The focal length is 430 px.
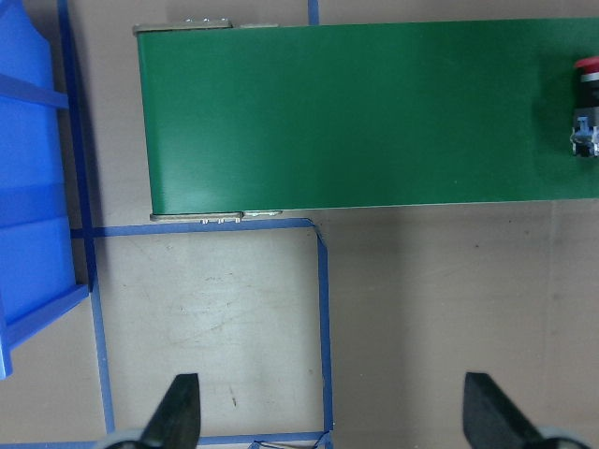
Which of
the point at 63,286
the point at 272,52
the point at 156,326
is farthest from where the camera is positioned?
the point at 156,326

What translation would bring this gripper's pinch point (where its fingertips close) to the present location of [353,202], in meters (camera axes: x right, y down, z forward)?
(0.032, -0.078, 0.212)

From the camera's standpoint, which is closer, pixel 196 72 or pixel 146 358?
pixel 196 72

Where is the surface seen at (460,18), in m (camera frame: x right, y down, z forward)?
(0.152, -0.201, 0.417)

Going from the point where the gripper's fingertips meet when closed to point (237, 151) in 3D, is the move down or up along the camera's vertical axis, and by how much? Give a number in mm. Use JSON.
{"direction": "up", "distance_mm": 121}

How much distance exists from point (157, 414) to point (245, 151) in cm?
27.5

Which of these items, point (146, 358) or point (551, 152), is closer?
point (551, 152)

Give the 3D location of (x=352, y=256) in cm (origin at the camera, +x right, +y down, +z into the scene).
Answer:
(5.2, 3.2, 45.2)

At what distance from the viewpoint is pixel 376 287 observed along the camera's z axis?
1.498 feet

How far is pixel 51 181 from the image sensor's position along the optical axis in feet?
1.34

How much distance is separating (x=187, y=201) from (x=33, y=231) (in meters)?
0.14

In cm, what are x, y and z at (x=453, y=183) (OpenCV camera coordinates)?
(13.0, -3.6, 37.1)

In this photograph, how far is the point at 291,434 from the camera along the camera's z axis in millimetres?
480

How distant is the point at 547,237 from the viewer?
45.0 centimetres

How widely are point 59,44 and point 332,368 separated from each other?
0.43m

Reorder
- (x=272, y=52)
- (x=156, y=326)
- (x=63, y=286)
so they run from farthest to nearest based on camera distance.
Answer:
(x=156, y=326), (x=63, y=286), (x=272, y=52)

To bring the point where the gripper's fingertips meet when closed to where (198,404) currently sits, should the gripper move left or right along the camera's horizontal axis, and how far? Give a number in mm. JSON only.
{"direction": "left", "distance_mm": 47}

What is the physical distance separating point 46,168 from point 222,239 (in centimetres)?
17.5

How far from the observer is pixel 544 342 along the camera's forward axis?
0.47 m

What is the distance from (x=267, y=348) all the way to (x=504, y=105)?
328 millimetres

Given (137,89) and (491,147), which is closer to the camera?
(491,147)

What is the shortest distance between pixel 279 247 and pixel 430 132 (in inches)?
7.33

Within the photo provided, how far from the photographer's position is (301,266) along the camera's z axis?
17.82 inches

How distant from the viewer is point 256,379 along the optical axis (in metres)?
0.47

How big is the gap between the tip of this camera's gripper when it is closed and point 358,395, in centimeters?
34.2

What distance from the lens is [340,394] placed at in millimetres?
474

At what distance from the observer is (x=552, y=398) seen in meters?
0.48
